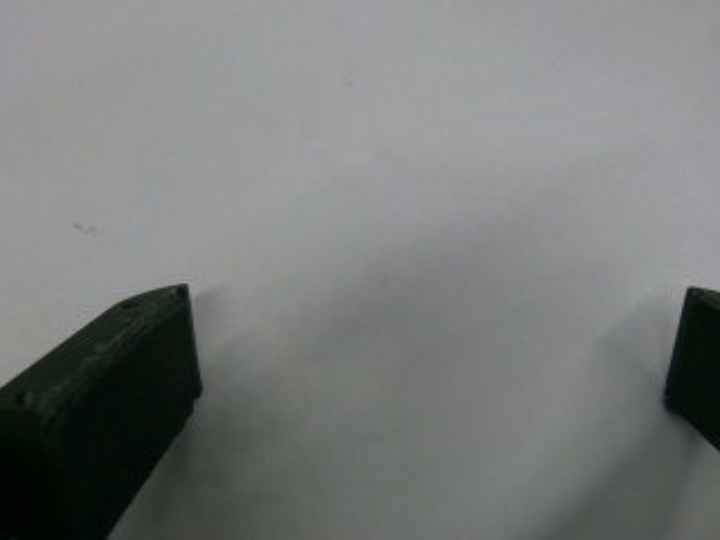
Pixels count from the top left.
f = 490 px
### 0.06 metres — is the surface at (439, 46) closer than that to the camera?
no

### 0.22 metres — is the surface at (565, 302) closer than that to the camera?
yes

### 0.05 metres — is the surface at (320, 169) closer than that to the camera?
no

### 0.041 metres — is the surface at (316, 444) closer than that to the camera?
no

